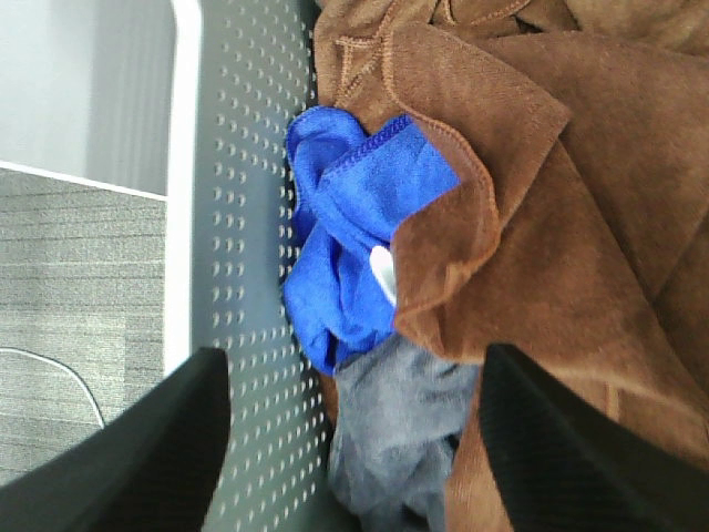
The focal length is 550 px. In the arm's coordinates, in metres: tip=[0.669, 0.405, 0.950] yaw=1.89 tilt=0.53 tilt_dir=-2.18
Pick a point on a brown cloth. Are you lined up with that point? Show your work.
Brown cloth: at (565, 252)
Spot straight below the gripper: (429, 336)
Gap right in the picture: about 0.050 m
Gap up in the picture: about 0.034 m
Picture right, in the arm's axes = (cos(yaw), sin(yaw)) = (cos(1.89), sin(1.89)) = (-0.314, 0.949)
Picture up, in the arm's axes = (-sin(yaw), cos(yaw)) = (-0.949, -0.314)
Move = gap right * picture right + gap up * picture up = 0.050 * (-0.314, 0.949) + 0.034 * (-0.949, -0.314) = (-0.048, 0.037) m
Target = tip + move = (0.669, 0.405) + (-0.048, 0.037) = (0.621, 0.442) m
Distance to move = sqrt((-0.048)^2 + 0.037^2) = 0.061 m
Lined up (within 0.02 m)? 0.061 >= 0.02, so no
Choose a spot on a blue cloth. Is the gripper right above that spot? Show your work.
Blue cloth: at (360, 183)
Spot straight below the gripper: (429, 336)
Gap right in the picture: about -0.037 m
Gap up in the picture: about 0.066 m
Picture right, in the arm's axes = (cos(yaw), sin(yaw)) = (cos(1.89), sin(1.89)) = (-0.314, 0.949)
Picture up, in the arm's axes = (-sin(yaw), cos(yaw)) = (-0.949, -0.314)
Move = gap right * picture right + gap up * picture up = -0.037 * (-0.314, 0.949) + 0.066 * (-0.949, -0.314) = (-0.051, -0.056) m
Target = tip + move = (0.669, 0.405) + (-0.051, -0.056) = (0.618, 0.349) m
Distance to move = sqrt((-0.051)^2 + (-0.056)^2) = 0.076 m
Lined up (within 0.02 m)? 0.076 >= 0.02, so no
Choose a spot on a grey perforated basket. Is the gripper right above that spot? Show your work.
Grey perforated basket: at (255, 83)
Spot straight below the gripper: (429, 336)
Gap right in the picture: about -0.084 m
Gap up in the picture: about 0.110 m
Picture right, in the arm's axes = (cos(yaw), sin(yaw)) = (cos(1.89), sin(1.89)) = (-0.314, 0.949)
Picture up, in the arm's axes = (-sin(yaw), cos(yaw)) = (-0.949, -0.314)
Move = gap right * picture right + gap up * picture up = -0.084 * (-0.314, 0.949) + 0.110 * (-0.949, -0.314) = (-0.078, -0.114) m
Target = tip + move = (0.669, 0.405) + (-0.078, -0.114) = (0.591, 0.291) m
Distance to move = sqrt((-0.078)^2 + (-0.114)^2) = 0.138 m
Lined up (within 0.02 m)? 0.138 >= 0.02, so no
